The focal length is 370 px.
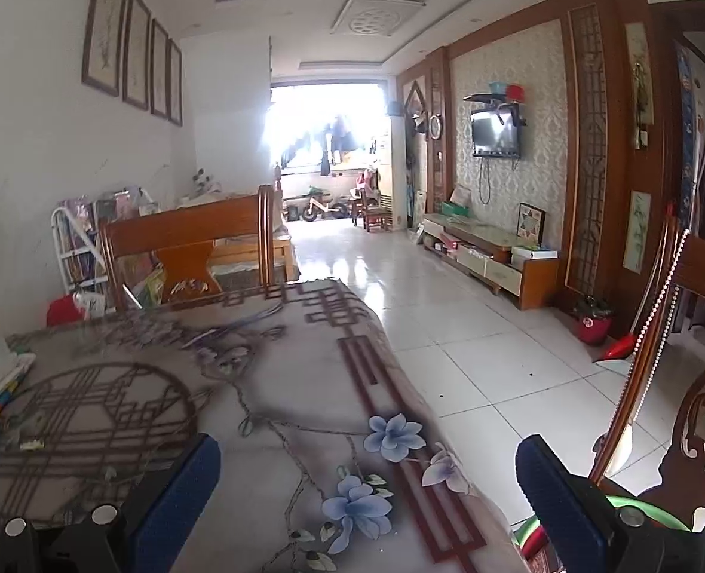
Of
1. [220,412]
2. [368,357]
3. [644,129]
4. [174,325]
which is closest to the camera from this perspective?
[220,412]

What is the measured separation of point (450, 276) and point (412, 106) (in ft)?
9.25

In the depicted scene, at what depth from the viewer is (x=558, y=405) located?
140.7 centimetres

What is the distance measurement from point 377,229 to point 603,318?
12.128ft

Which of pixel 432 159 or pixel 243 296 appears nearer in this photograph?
pixel 243 296

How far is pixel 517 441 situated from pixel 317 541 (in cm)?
129.6

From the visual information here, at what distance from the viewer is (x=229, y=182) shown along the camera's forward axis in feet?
11.58

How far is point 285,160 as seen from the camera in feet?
16.66

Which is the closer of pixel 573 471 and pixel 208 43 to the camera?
pixel 573 471

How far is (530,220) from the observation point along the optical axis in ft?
8.89

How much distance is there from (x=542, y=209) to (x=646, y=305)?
1.24 m

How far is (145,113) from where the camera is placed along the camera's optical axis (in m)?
1.89

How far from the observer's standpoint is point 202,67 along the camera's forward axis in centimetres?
284.4

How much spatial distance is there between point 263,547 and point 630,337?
2120 millimetres

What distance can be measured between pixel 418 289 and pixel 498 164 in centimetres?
144.7

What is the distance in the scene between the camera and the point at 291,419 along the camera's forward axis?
0.35m

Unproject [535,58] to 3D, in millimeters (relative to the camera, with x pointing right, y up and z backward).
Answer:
(1395, 1873, -2248)

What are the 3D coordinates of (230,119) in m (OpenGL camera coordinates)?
(-1.210, 1.690, -3.266)

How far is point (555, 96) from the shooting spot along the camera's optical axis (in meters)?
2.16

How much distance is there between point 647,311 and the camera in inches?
60.90

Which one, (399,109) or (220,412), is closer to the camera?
(220,412)

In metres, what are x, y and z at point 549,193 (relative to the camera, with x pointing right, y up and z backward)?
(1.484, 0.760, -2.474)

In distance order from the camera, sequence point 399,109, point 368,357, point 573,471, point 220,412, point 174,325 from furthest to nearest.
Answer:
point 399,109
point 573,471
point 174,325
point 368,357
point 220,412
